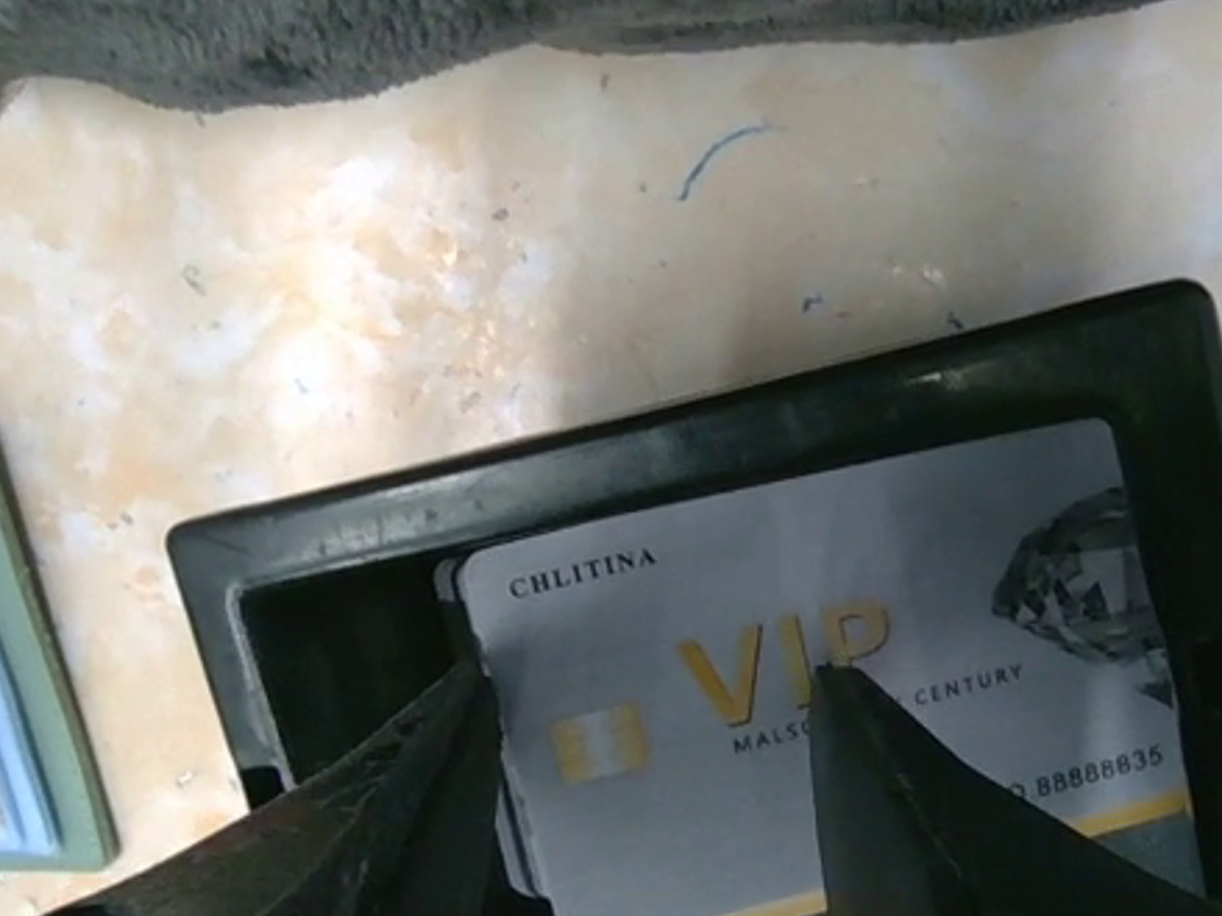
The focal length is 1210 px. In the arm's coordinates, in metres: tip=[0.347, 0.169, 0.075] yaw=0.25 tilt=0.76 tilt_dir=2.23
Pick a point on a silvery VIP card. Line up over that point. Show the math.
Silvery VIP card: pixel (931, 566)
Going straight down, the gripper lands at: (659, 686)
Error right in the picture ≈ 0.033 m
Error up in the picture ≈ 0.019 m
Picture right, in the arm's axes = (cos(yaw), sin(yaw)) = (cos(0.25), sin(0.25)) = (0.969, 0.247)
Picture up, in the arm's axes = (-sin(yaw), cos(yaw)) = (-0.247, 0.969)
Move = error right × picture right + error up × picture up = 0.033 × (0.969, 0.247) + 0.019 × (-0.247, 0.969) = (0.027, 0.027) m
New position = tip + move = (0.347, 0.169) + (0.027, 0.027) = (0.374, 0.196) m
Distance to move = √(0.027² + 0.027²) = 0.038 m
Lined up to begin with (within 0.02 m)? 0.038 ≥ 0.02, so no
